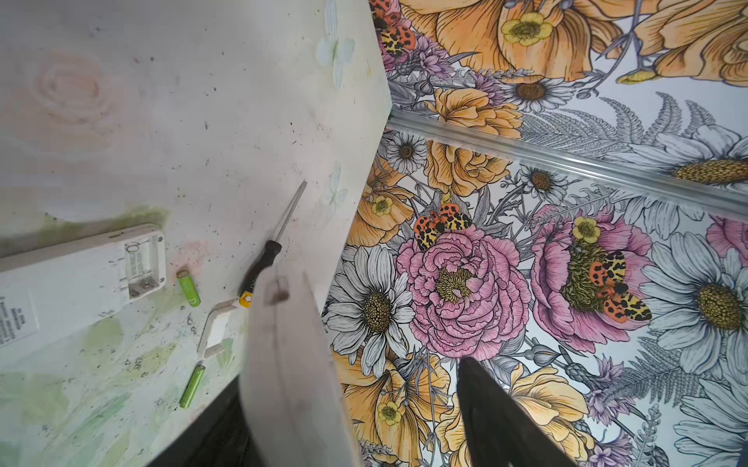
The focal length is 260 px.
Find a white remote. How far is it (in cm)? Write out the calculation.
Position in the image: (73, 283)
Edge pixels: (67, 242), (87, 326)
Size in pixels = sqrt((87 - 67)^2 + (326 - 242)^2) = 86 px
Physical size: about 5.6 cm
Depth = focal length * physical size / size in pixels = 260 * 5.6 / 86 = 16.9 cm
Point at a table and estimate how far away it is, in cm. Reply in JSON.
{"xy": [202, 101], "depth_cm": 22.5}
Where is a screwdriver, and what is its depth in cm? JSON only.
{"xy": [264, 259], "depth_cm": 36.3}
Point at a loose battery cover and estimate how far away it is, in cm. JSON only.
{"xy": [217, 329], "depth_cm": 32.6}
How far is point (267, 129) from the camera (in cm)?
30.6
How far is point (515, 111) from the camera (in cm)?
57.8
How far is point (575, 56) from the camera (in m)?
0.399
